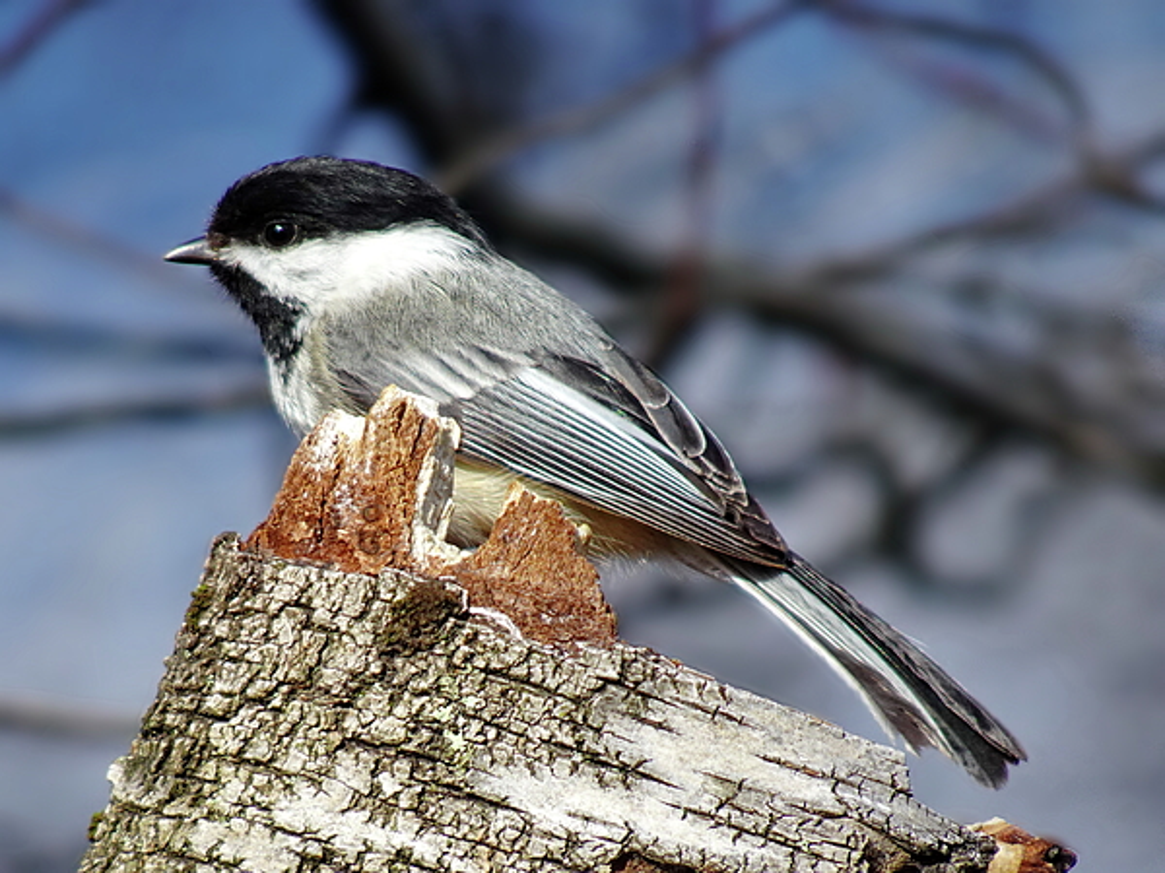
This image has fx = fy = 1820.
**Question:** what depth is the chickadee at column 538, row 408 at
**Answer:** 235 mm

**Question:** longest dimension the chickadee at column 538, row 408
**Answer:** 128 mm

